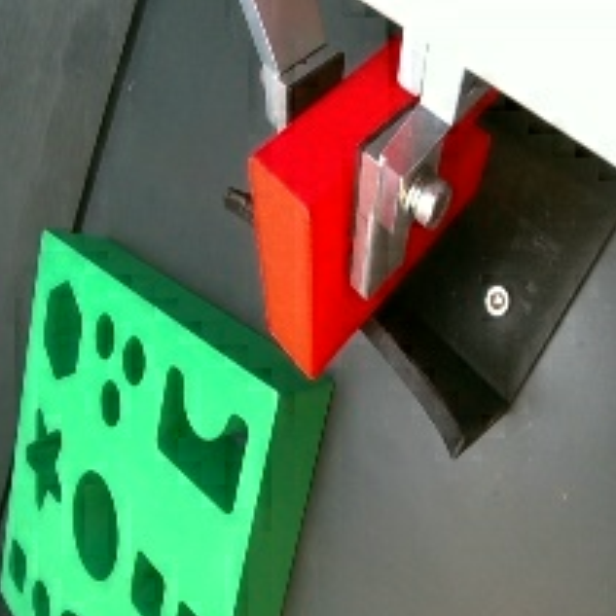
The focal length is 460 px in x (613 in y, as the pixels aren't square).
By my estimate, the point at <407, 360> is 162 mm from the camera.
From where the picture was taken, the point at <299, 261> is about 126 mm away.
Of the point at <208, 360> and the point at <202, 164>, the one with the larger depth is the point at <202, 164>.
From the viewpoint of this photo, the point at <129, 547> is 270 mm away.
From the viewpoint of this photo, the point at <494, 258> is 197 mm away.
